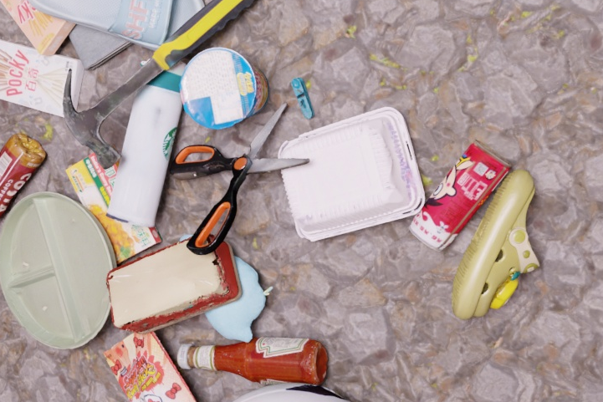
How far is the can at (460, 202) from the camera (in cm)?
91.5
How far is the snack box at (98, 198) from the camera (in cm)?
109.0
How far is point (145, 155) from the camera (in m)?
0.990
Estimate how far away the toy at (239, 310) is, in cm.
103.8
